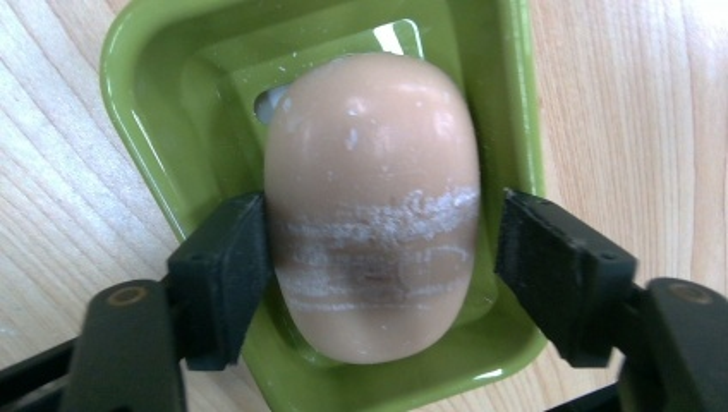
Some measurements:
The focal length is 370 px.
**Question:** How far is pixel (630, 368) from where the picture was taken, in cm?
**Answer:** 6.6

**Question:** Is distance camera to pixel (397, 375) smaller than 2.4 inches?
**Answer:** No

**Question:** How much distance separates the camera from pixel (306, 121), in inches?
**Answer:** 3.0

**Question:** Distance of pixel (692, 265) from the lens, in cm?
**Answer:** 15.7

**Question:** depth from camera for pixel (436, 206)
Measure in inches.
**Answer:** 3.1

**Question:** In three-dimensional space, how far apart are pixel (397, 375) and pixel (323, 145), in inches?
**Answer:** 3.2

